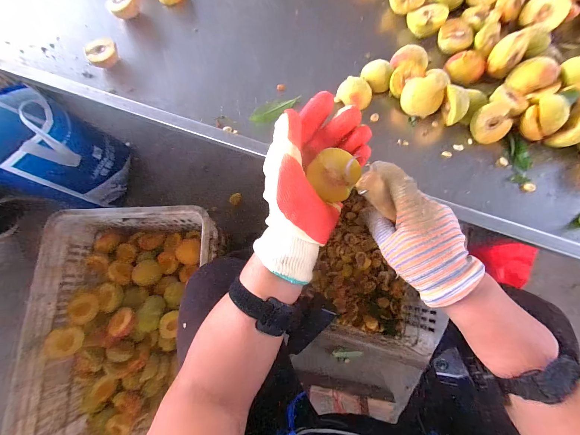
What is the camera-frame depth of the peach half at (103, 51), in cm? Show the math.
Edge pixels: (84, 53), (118, 53)
True size across the view: about 6.5 cm
Size in the image = 118 - 84 = 34 px
Focal length: about 260 px
Distance from the camera = focal length * true size / size in the image = 260 * 6.5 / 34 = 49.7 cm
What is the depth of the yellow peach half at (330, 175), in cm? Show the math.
Edge pixels: (316, 193), (353, 156)
True size across the view: about 6.2 cm
Size in the image = sqrt((353 - 316)^2 + (193 - 156)^2) = 52 px
Distance from the camera = focal length * true size / size in the image = 260 * 6.2 / 52 = 31.0 cm
